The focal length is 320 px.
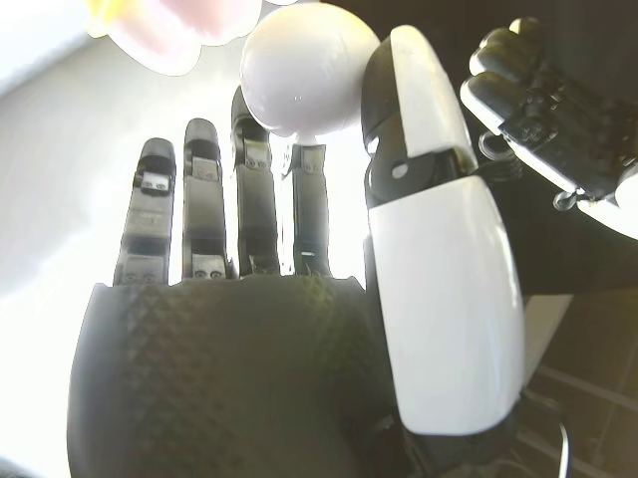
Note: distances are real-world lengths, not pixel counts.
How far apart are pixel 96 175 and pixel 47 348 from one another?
6.98 inches

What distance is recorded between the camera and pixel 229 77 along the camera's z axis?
31.9 cm

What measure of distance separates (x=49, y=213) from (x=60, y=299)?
0.273 feet

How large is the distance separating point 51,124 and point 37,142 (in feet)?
0.07

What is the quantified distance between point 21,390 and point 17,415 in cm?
2.9

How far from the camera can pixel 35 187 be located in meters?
0.27

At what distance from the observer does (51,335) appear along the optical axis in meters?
0.30

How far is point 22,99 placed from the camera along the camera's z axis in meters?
0.25

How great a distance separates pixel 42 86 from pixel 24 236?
0.434 feet

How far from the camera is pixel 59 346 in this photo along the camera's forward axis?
303 millimetres

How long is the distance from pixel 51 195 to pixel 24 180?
0.89 inches

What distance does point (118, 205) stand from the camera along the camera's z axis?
30.1 centimetres

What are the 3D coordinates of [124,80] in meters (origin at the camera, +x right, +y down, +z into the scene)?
(-0.182, -0.155, 0.282)

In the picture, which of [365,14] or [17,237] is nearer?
[17,237]

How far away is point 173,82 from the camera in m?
0.30

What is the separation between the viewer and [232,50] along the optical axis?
1.033 feet

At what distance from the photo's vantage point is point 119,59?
276mm

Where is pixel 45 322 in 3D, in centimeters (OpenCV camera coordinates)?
(-26.8, 7.2, 29.4)

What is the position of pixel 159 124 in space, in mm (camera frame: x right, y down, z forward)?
(-158, -120, 302)

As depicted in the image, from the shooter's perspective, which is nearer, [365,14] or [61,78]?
[61,78]

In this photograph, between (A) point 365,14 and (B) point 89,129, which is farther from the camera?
(A) point 365,14
